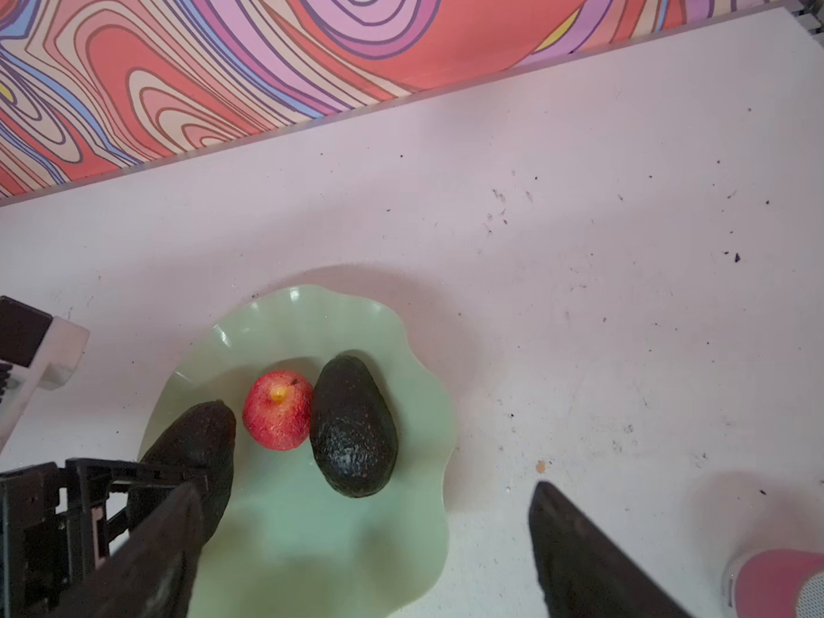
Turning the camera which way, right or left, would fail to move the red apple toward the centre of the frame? Right.
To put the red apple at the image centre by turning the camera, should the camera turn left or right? Left.
